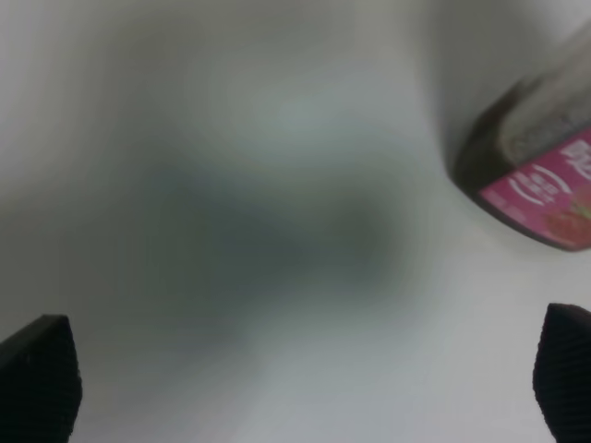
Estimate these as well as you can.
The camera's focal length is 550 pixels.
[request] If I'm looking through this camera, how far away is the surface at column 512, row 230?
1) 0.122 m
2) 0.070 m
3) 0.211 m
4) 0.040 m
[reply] 3) 0.211 m
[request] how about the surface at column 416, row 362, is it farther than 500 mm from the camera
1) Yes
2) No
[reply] 2) No
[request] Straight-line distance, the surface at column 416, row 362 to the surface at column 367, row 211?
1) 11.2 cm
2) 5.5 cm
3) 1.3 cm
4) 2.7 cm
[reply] 2) 5.5 cm
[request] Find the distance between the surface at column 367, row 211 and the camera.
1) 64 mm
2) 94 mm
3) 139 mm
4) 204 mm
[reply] 4) 204 mm
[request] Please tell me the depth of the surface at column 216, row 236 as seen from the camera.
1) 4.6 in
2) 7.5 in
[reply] 2) 7.5 in
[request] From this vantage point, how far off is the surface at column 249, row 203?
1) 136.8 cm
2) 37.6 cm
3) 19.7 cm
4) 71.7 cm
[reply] 3) 19.7 cm
